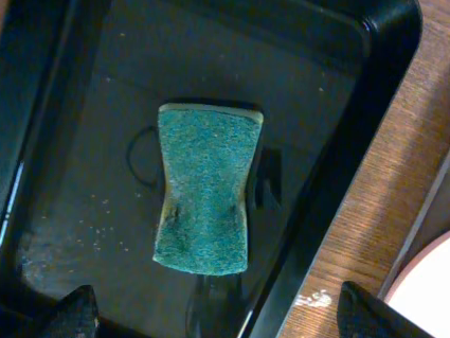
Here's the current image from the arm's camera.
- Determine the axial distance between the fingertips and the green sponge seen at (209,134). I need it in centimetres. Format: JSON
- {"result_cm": 10.0}
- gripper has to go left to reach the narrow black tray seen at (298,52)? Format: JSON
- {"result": false}
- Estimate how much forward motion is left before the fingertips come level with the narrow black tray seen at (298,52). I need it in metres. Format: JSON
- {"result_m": 0.142}
